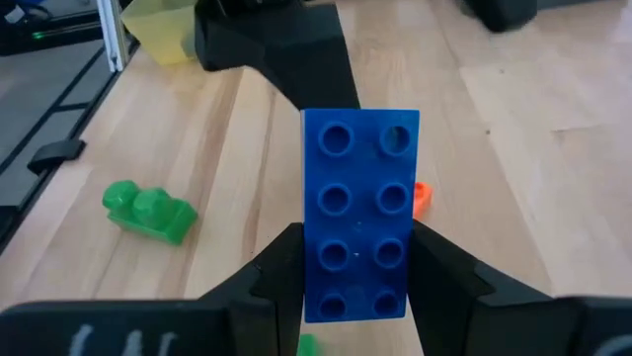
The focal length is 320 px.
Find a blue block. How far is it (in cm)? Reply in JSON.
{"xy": [358, 141], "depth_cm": 8.5}
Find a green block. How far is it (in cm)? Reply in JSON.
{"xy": [152, 214], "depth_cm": 22.4}
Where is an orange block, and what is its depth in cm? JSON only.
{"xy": [422, 202], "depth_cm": 20.7}
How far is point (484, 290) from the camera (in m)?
0.061
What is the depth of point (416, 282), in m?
0.085
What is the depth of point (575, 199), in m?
0.209
